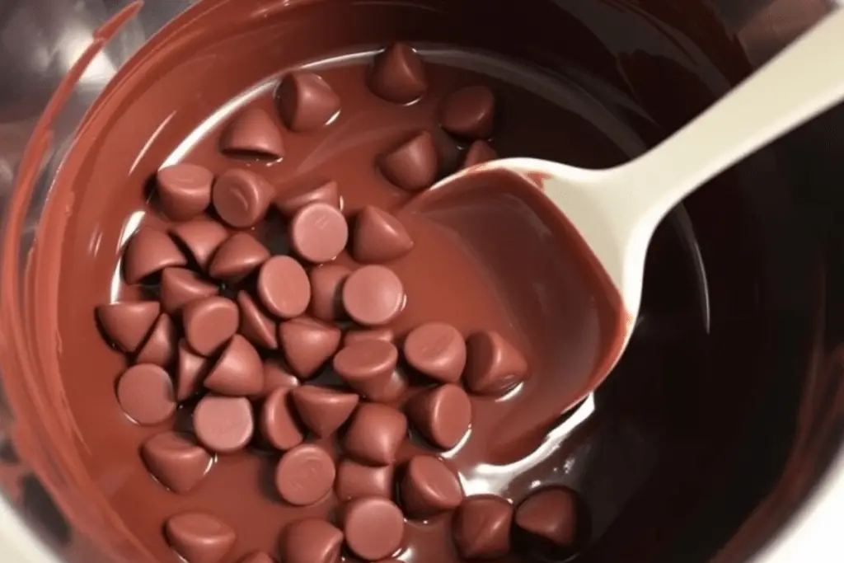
Operator: how far the spot at pixel (399, 365) from the light brown chocolate chip located at (175, 461)
Report lengths in cm. A rough figure will do.
Robot: 4
Operator: What depth would a depth sensor at the camera report for the spot at pixel (399, 365)? Report lengths in cm. A rough figure will do.
Robot: 21
Operator: Out of the spot at pixel (2, 57) and the spot at pixel (660, 243), which is closer in?
Robot: spot at pixel (2, 57)
